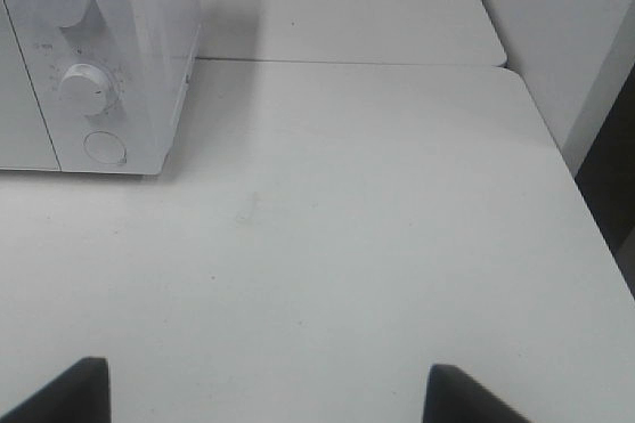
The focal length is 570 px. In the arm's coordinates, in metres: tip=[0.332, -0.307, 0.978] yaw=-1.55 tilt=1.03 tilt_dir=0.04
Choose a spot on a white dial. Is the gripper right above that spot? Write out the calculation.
White dial: pixel (88, 94)
Spot straight below the gripper: below the image
Gap right in the image ≈ -0.141 m
Gap up in the image ≈ 0.327 m
Image right, in the arm's axes = (cos(yaw), sin(yaw)) = (cos(-1.55), sin(-1.55)) = (0.021, -1.000)
Image up, in the arm's axes = (-sin(yaw), cos(yaw)) = (1.000, 0.021)
Move = gap right × image right + gap up × image up = -0.141 × (0.021, -1.000) + 0.327 × (1.000, 0.021) = (0.324, 0.148) m
Target = tip + move = (0.332, -0.307) + (0.324, 0.148) = (0.656, -0.159) m
Distance to move = √(0.324² + 0.148²) = 0.356 m
Lined up (within 0.02 m)? 0.356 ≥ 0.02, so no
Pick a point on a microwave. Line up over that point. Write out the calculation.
Microwave: pixel (23, 84)
Spot straight below the gripper: below the image
Gap right in the image ≈ -0.198 m
Gap up in the image ≈ 0.345 m
Image right, in the arm's axes = (cos(yaw), sin(yaw)) = (cos(-1.55), sin(-1.55)) = (0.021, -1.000)
Image up, in the arm's axes = (-sin(yaw), cos(yaw)) = (1.000, 0.021)
Move = gap right × image right + gap up × image up = -0.198 × (0.021, -1.000) + 0.345 × (1.000, 0.021) = (0.341, 0.205) m
Target = tip + move = (0.332, -0.307) + (0.341, 0.205) = (0.673, -0.102) m
Distance to move = √(0.341² + 0.205²) = 0.398 m
Lined up to begin with (within 0.02 m)? 0.398 ≥ 0.02, so no
